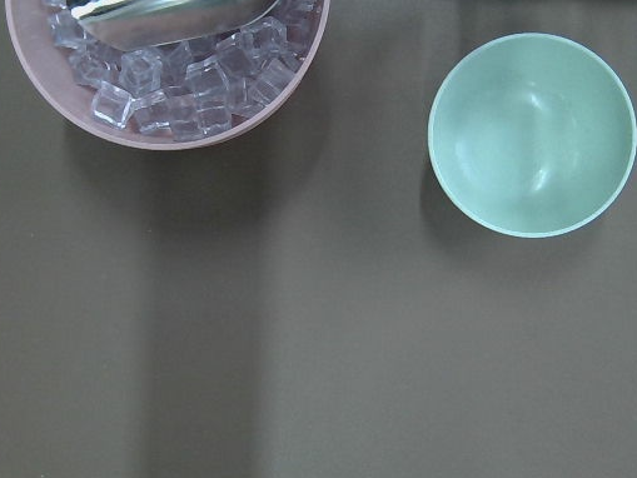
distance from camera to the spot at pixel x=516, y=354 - 0.430 m
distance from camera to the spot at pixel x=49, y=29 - 0.380 m
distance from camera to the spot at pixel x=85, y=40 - 0.385 m
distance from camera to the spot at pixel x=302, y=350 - 0.436 m
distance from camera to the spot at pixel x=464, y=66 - 0.383 m
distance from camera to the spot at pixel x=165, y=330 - 0.440 m
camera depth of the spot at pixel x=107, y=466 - 0.439 m
